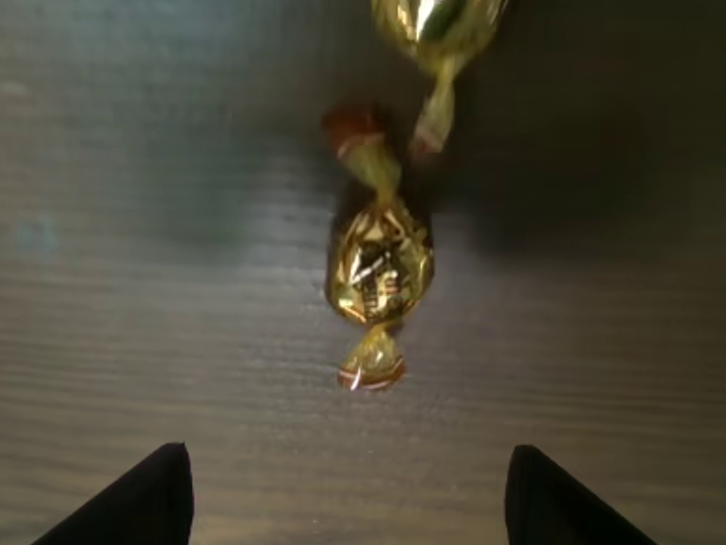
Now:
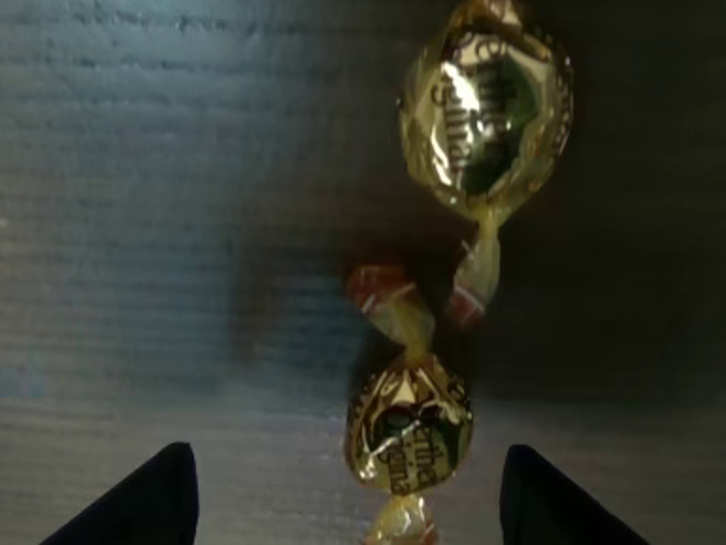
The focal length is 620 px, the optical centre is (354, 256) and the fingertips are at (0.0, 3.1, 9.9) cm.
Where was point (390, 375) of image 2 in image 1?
[363, 216]
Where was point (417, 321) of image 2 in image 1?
[386, 168]
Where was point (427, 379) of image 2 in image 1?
[394, 220]
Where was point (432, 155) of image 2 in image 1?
[396, 12]
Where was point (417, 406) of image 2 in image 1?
[386, 240]
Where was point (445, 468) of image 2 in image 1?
[410, 296]
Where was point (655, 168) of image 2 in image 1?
[588, 34]
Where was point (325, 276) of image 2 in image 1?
[307, 136]
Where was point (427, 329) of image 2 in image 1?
[394, 175]
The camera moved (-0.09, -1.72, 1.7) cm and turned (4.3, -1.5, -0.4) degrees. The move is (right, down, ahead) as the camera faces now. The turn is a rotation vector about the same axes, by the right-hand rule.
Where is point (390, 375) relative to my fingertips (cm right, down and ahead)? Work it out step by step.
Match in image 1: (363, 216)
Lens distortion: small
Corrected for the turn = (363, 216) rotated by (-4.3, 1.5, 0.4) degrees = (379, 263)
Parallax in y = 263 - 375 = -112 px
Pixels from centre = 263 - 256 = 7 px
Depth = (focal length * move down - pixels from centre * move ahead) / parallax = (620 * (-1.72) - 7 * 1.7) / (-112) = (-1066.4 - 11.9) / (-112) = -1078.3 / (-112) = 9.6 cm
Right of the camera = (x - centre x) * depth / focal length = (390 - 354) * 9.6 / 620 = 0.6 cm
Down from the camera = (y - centre y) * depth / focal length = (375 - 256) * 9.6 / 620 = 1.8 cm
Offset = (right, down, depth) - fingertips = (0.6, 1.8, 9.6) - (0.0, 3.1, 9.9) = (0.6, -1.3, -0.3) cm
Is that point where the fingertips would close? maybe
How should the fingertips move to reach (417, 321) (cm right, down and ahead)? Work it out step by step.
Match in image 1: (386, 168)
Lens distortion: small
Corrected for the turn = (386, 168) rotated by (-4.3, 1.5, 0.4) degrees = (402, 215)
Parallax in y = 215 - 321 = -106 px
Pixels from centre = 215 - 256 = -41 px
Depth = (focal length * move down - pixels from centre * move ahead) / parallax = (620 * (-1.72) - (-41) * 1.7) / (-106) = (-1066.4 - (-69.7)) / (-106) = -996.7 / (-106) = 9.4 cm
Right of the camera = (x - centre x) * depth / focal length = (417 - 354) * 9.4 / 620 = 1.0 cm
Down from the camera = (y - centre y) * depth / focal length = (321 - 256) * 9.4 / 620 = 1.0 cm
Offset = (right, down, depth) - fingertips = (1.0, 1.0, 9.4) - (0.0, 3.1, 9.9) = (1.0, -2.1, -0.5) cm
Is that point where the fingertips would close? no
